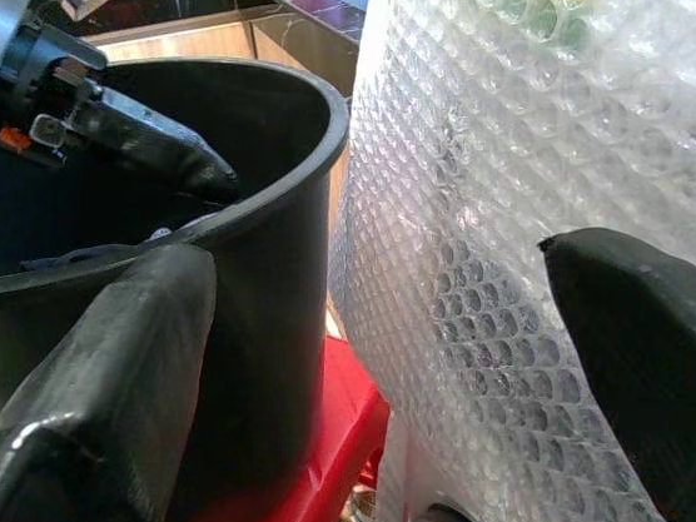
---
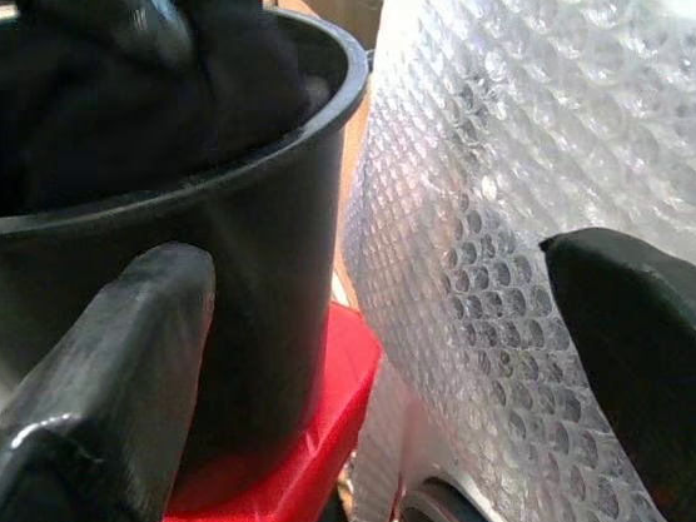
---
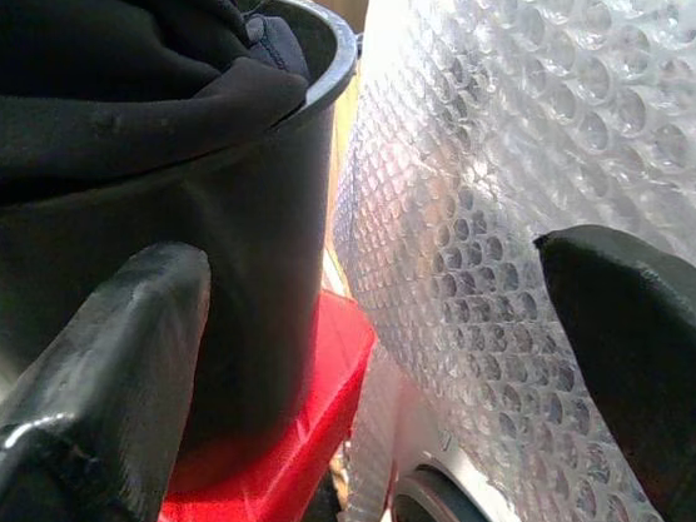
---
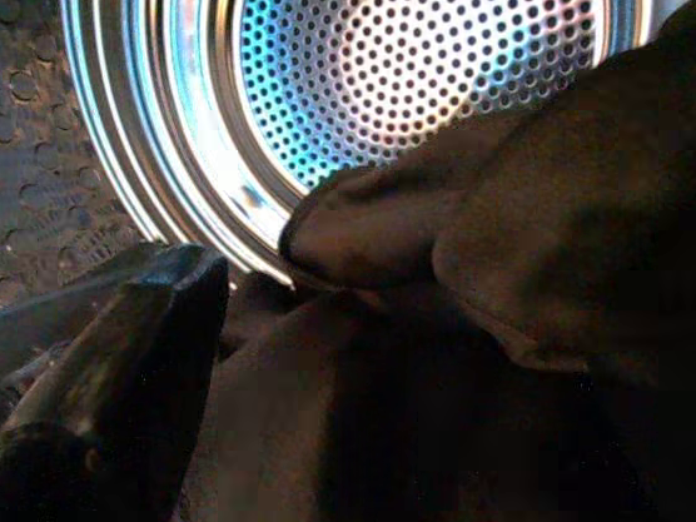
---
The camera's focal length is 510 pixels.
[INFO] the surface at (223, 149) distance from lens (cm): 50.0
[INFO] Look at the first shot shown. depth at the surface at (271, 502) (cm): 38.6
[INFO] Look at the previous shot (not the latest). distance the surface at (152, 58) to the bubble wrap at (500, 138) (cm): 11.3
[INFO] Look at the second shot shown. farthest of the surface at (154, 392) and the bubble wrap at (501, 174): bubble wrap at (501, 174)
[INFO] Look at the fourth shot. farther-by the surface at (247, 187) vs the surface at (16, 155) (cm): 13.0
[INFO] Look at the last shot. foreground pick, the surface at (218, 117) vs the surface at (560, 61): surface at (560, 61)
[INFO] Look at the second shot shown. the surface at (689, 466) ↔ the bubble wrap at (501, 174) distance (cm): 8.7
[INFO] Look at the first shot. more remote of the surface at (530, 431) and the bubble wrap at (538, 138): surface at (530, 431)
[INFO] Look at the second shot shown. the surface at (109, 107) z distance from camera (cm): 16.9
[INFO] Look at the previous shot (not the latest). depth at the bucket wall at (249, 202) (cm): 20.8
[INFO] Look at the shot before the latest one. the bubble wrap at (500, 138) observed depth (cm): 13.7
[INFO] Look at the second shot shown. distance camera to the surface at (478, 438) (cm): 17.9
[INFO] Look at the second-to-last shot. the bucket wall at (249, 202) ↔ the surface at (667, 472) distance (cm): 16.9
